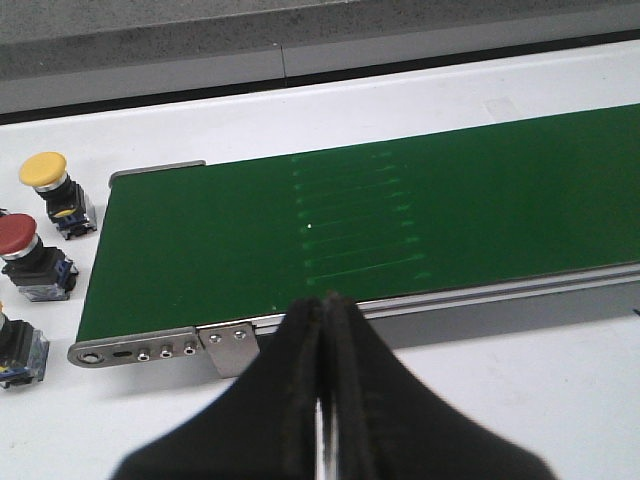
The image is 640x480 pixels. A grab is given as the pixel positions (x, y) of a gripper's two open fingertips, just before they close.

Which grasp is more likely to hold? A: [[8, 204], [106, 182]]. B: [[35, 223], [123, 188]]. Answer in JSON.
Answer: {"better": "A", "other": "slips"}

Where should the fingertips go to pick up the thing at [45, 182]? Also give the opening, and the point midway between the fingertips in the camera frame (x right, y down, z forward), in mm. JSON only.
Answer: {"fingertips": [[24, 209], [91, 174]], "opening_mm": 60, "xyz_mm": [-227, -22, 428]}

